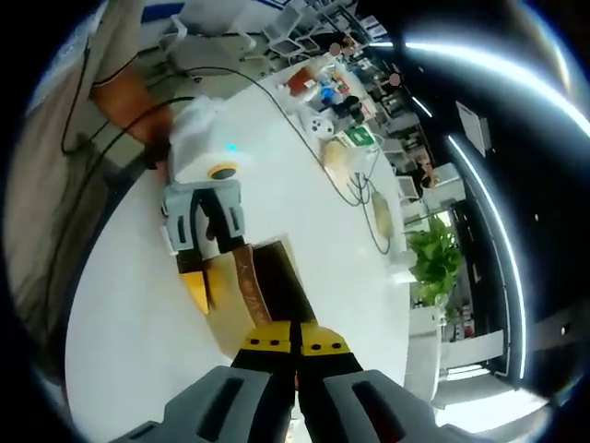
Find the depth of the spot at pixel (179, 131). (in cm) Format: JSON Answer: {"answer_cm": 12}
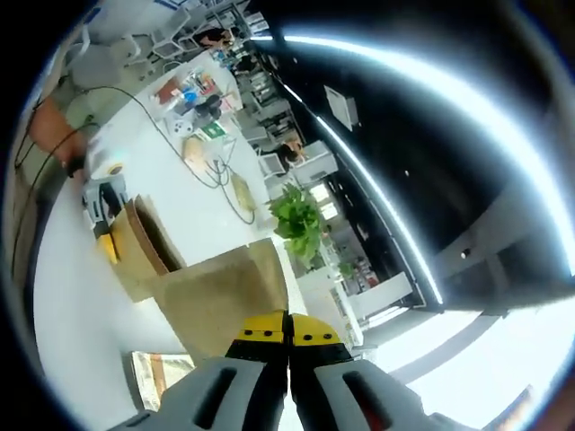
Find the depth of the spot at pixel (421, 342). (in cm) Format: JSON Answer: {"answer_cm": 222}
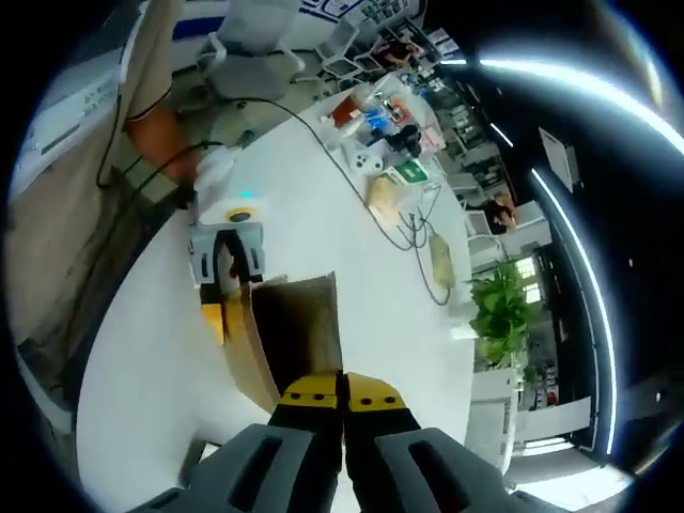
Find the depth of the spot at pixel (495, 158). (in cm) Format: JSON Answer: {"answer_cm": 466}
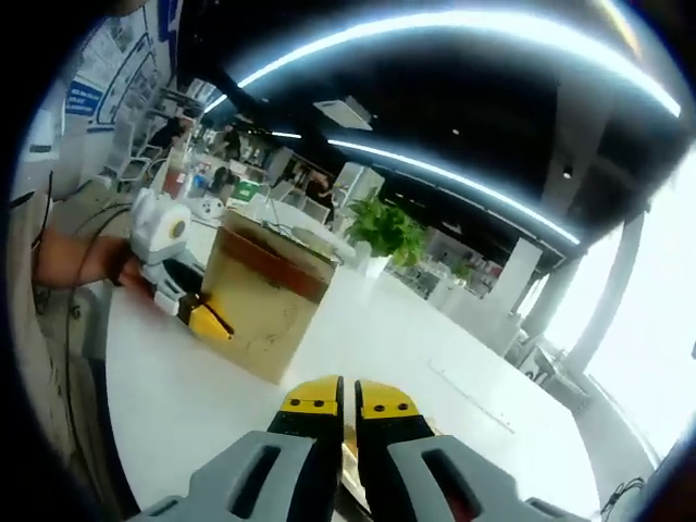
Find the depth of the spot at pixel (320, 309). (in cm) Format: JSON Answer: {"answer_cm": 50}
